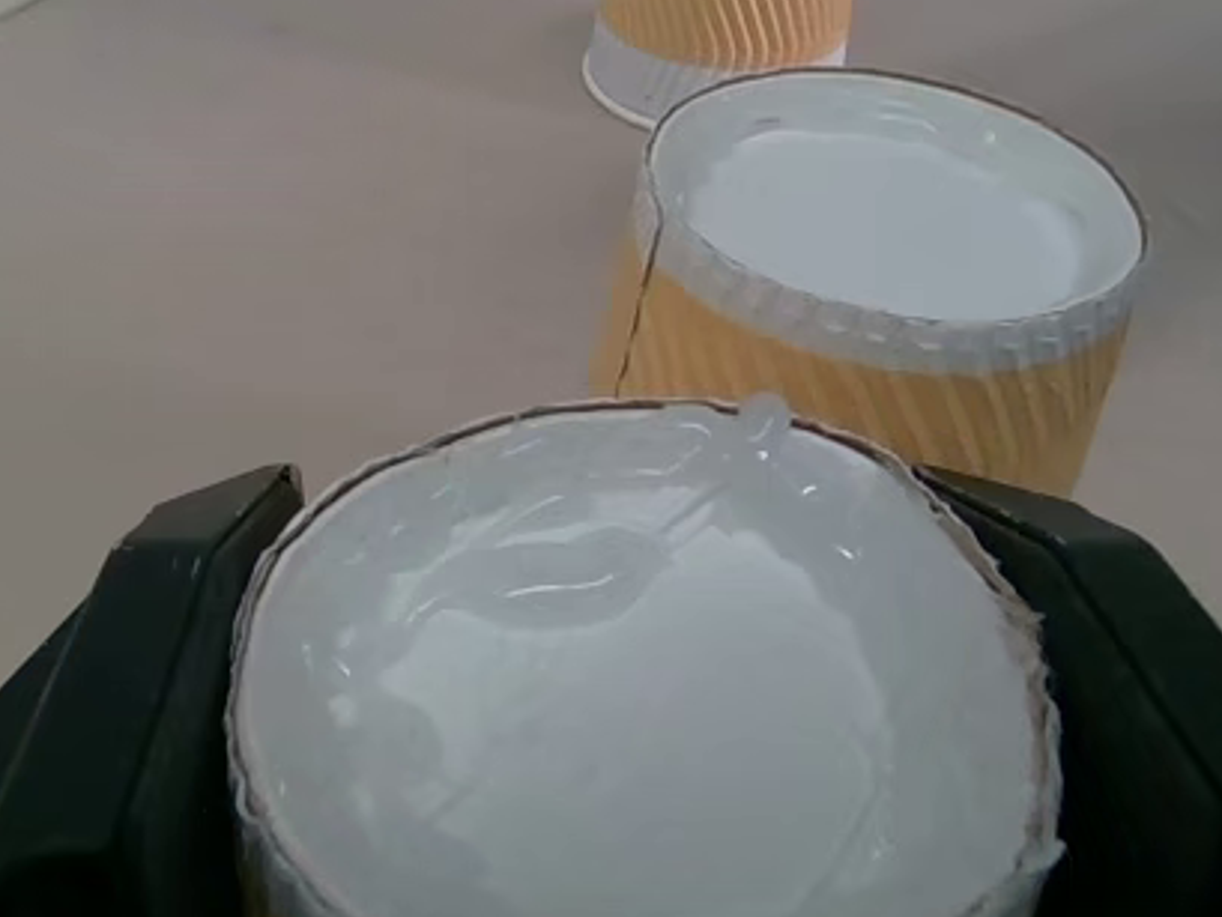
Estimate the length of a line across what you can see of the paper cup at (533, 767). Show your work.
True size ≈ 4.5 cm
Opposite edges: (231, 767), (1053, 767)
Size in the image = 1053 - 231 = 822 px
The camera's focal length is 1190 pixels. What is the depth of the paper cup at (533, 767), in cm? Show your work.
Depth = focal length · true size / size in the image = 1190 · 4.5 / 822 = 6.5 cm
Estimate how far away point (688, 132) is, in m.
0.13
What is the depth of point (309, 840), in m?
0.06
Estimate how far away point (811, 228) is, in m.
0.12
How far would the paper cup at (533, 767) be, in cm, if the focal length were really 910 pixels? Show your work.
Depth = focal length · true size / size in the image = 910 · 4.5 / 822 = 5.0 cm
